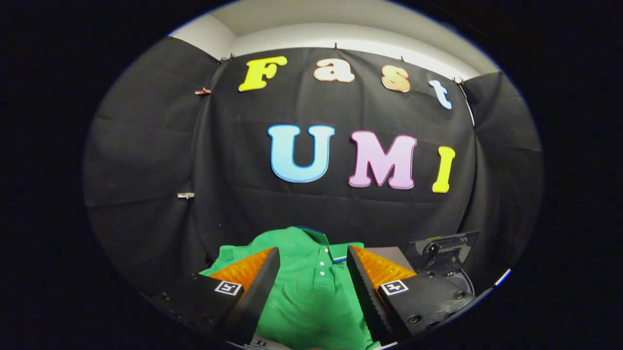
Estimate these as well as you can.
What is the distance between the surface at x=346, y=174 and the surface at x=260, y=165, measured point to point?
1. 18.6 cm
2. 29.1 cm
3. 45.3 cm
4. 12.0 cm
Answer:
3
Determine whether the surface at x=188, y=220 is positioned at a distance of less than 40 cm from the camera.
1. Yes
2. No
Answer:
2
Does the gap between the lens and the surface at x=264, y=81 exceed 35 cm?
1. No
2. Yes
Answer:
2
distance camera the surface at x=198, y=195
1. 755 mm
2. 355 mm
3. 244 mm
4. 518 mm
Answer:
1
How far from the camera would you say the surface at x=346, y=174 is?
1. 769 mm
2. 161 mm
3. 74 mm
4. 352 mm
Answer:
1
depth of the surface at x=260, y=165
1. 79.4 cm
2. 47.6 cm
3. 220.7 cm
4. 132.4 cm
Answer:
1
